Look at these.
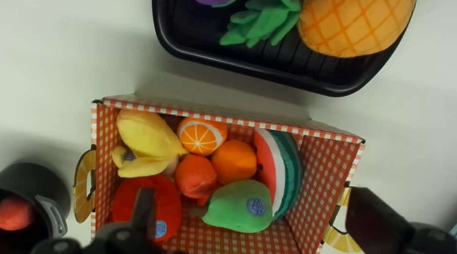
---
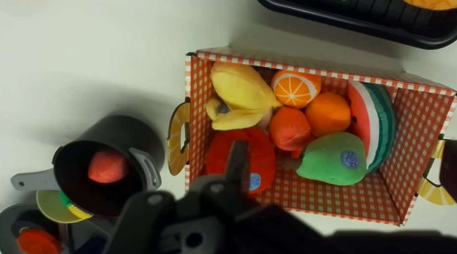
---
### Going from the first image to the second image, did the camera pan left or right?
left

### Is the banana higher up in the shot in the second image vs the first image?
yes

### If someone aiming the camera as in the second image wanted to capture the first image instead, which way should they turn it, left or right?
right

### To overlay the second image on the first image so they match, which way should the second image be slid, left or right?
left

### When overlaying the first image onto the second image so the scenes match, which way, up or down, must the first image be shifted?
up

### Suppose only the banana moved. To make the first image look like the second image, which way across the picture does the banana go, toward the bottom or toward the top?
toward the top

